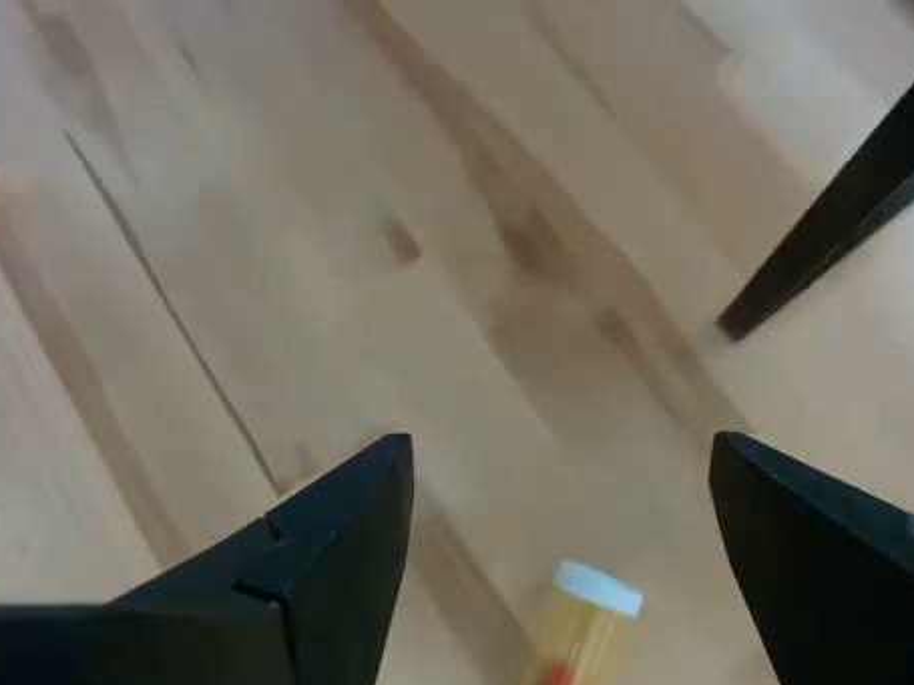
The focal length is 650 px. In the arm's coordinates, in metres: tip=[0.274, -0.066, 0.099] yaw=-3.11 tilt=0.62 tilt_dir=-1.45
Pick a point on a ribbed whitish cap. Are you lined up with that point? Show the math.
Ribbed whitish cap: pixel (593, 585)
Going straight down, the gripper lands at: (568, 494)
Gap right in the picture ≈ 0.007 m
Gap up in the picture ≈ -0.028 m
Picture right, in the arm's axes = (cos(yaw), sin(yaw)) = (cos(-3.11), sin(-3.11)) = (-1.000, -0.032)
Picture up, in the arm's axes = (-sin(yaw), cos(yaw)) = (0.032, -1.000)
Move = gap right × picture right + gap up × picture up = 0.007 × (-1.000, -0.032) + (-0.028) × (0.032, -1.000) = (-0.008, 0.028) m
Goal = tip + move = (0.274, -0.066) + (-0.008, 0.028) = (0.266, -0.038) m
Length of the move = √((-0.008)² + 0.028²) = 0.029 m
Lined up (within 0.02 m)? 0.029 ≥ 0.02, so no
